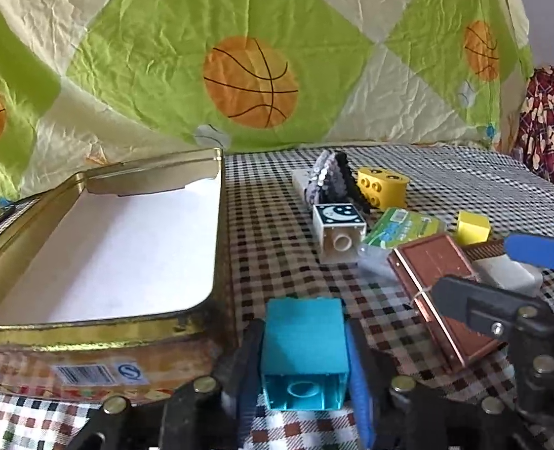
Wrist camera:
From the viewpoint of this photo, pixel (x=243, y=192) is 35cm away.
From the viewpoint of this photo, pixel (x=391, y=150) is 53cm away.
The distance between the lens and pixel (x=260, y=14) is 40cm.
